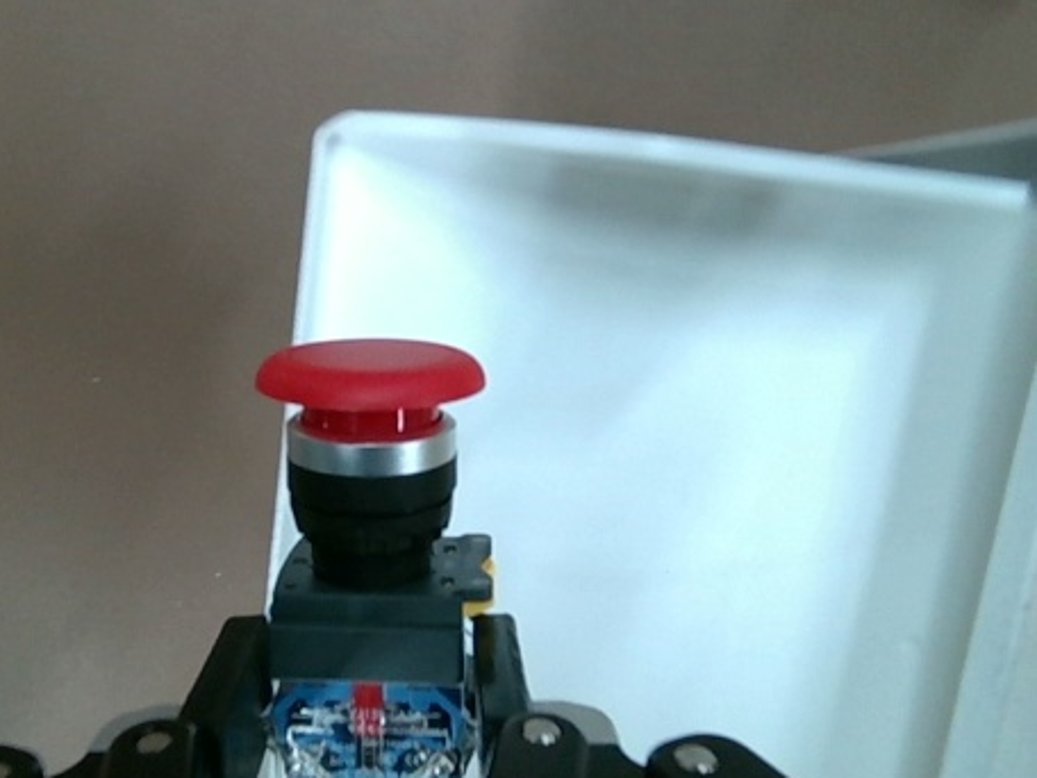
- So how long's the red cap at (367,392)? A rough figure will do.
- 4 cm.
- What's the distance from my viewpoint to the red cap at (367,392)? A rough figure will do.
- 14 cm.
